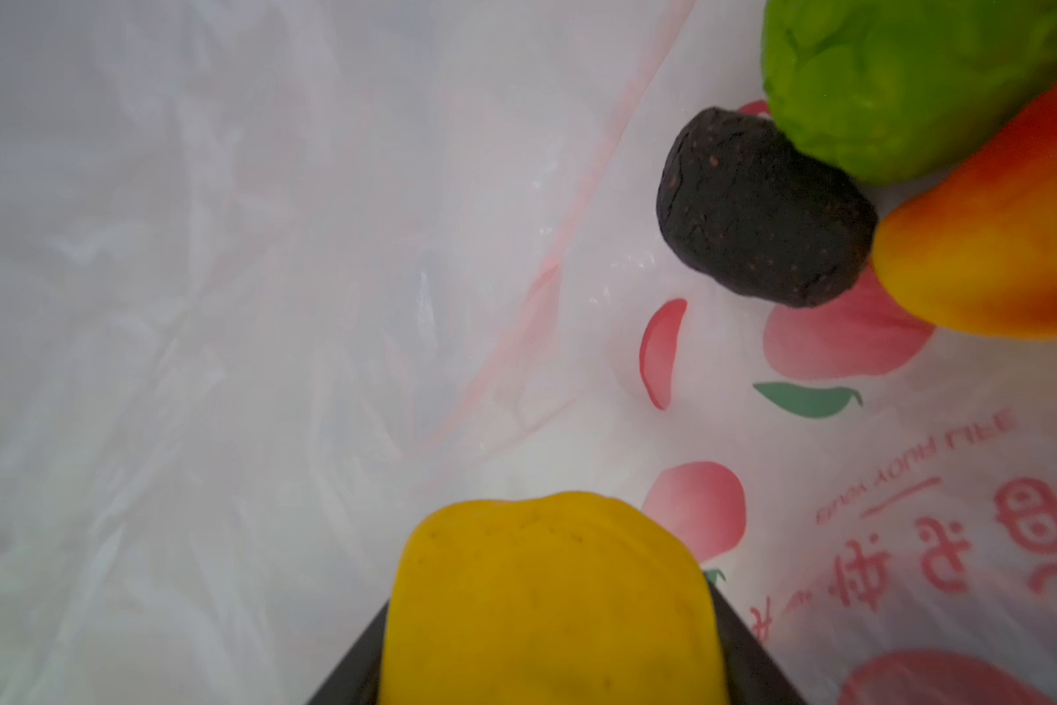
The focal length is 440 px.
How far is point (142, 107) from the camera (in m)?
0.410
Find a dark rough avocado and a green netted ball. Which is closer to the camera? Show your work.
Dark rough avocado: pixel (762, 211), depth ≈ 14.8 cm
Green netted ball: pixel (906, 67), depth ≈ 10.2 cm
Depths: 10.2 < 14.8
Closer: green netted ball
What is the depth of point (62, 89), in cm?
38.4
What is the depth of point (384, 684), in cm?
7.5
